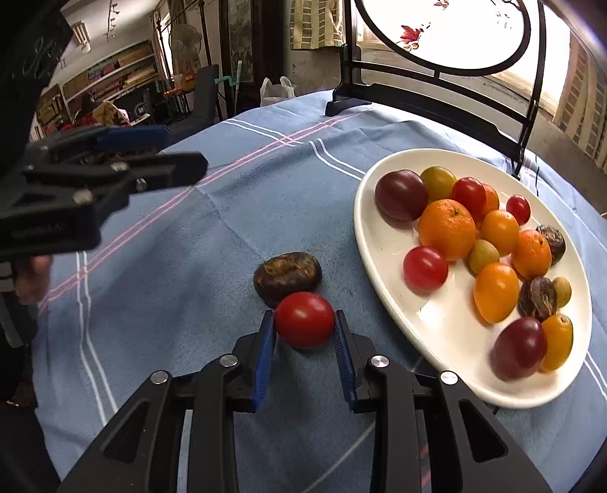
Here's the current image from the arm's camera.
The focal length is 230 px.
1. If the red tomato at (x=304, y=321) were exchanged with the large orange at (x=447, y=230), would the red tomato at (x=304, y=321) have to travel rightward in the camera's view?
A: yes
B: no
A
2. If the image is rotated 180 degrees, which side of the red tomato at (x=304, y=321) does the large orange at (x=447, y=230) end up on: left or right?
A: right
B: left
B
